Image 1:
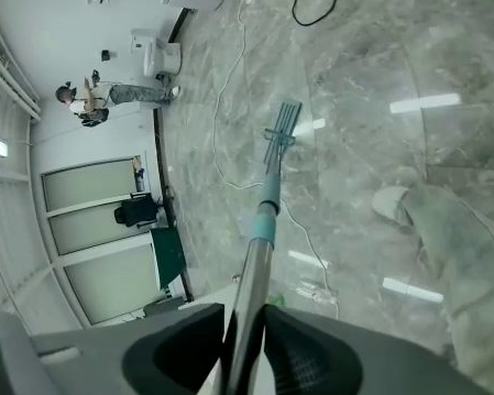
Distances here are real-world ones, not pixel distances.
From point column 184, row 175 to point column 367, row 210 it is 2.07 m.
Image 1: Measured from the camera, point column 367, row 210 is 0.52 m away.
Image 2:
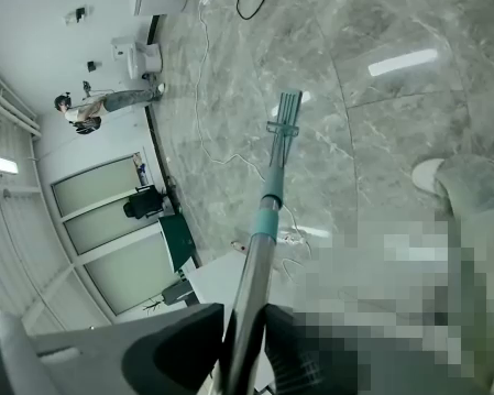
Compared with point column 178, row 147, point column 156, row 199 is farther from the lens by 0.94 m.
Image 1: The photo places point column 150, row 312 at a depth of 2.62 m.
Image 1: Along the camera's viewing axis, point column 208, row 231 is 1.74 m out.
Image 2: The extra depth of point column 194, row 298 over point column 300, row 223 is 2.52 m.
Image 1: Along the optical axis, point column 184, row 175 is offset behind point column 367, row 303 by 1.63 m.
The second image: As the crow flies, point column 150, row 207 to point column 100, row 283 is 2.18 m.
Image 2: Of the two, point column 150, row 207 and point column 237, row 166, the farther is point column 150, row 207.
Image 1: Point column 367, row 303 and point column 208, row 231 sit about 1.54 m from each other.
